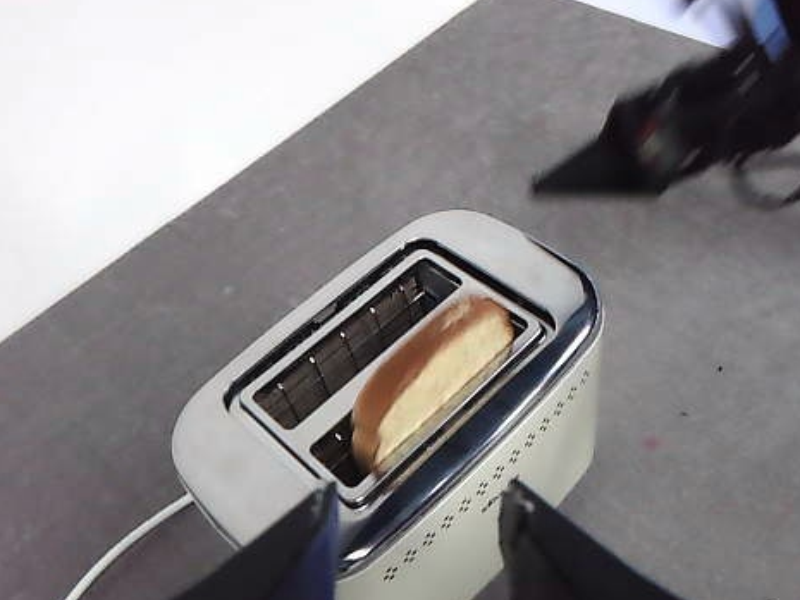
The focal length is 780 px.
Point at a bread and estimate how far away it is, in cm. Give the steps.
Location: (470, 332)
Opposite edges: (353, 443), (500, 306)
Size in pixels = √((500 − 353)² + (443 − 306)²) = 201 px
True size ≈ 11.1 cm
Depth = focal length × true size ÷ size in pixels = 780 × 11.1 ÷ 201 = 43.1 cm
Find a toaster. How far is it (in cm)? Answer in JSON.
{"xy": [260, 439], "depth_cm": 42.7}
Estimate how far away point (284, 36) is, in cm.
82.1
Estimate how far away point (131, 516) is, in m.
0.62
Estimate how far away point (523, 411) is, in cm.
41.8
